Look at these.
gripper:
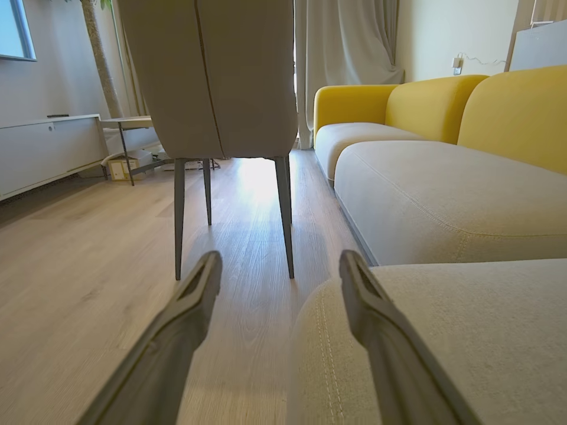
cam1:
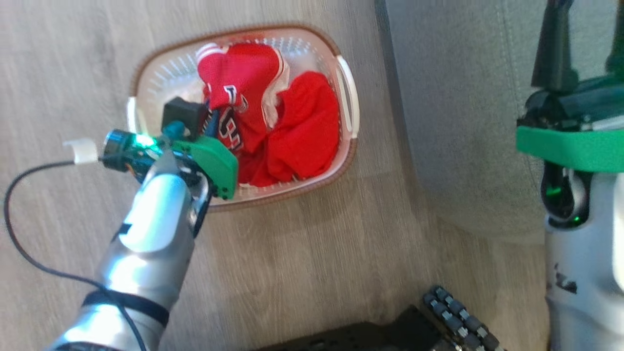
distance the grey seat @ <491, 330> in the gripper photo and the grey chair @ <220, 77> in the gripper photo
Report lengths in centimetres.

69.4

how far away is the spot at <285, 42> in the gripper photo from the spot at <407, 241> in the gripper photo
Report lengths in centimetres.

52.7

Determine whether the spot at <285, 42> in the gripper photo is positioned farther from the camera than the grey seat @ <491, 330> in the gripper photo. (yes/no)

Yes.

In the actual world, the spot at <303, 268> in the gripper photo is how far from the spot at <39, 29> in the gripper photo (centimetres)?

261.3

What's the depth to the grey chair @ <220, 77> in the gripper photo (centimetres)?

68.8

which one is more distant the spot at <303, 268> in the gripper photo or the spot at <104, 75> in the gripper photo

spot at <104, 75> in the gripper photo

